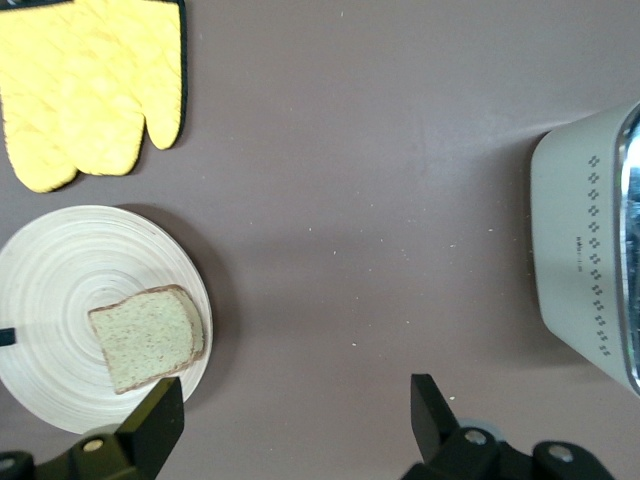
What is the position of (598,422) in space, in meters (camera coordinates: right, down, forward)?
(0.339, 0.222, 0.471)

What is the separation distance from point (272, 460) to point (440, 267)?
0.349 m

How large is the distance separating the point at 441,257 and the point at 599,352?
7.33 inches

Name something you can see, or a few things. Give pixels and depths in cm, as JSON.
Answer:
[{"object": "plate", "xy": [60, 260], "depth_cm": 51.1}, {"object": "toaster", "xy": [580, 260], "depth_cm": 33.7}]

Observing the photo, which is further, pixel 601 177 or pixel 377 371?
pixel 377 371

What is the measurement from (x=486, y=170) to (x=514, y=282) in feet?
0.456

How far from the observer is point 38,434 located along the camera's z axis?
22.50 inches

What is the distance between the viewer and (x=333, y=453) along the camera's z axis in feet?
1.700

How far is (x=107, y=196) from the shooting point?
51.4cm

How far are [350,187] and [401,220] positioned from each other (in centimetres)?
7.4

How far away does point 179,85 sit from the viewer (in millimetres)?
469

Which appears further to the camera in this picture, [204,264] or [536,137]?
[204,264]

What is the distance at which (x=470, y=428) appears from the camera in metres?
0.109

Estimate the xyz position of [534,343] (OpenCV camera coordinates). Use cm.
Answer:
(25.9, 12.5, 47.0)

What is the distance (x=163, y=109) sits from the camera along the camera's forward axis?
18.66 inches

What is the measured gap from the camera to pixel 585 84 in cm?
43.1

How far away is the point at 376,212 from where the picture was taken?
18.68 inches

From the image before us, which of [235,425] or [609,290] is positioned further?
[235,425]
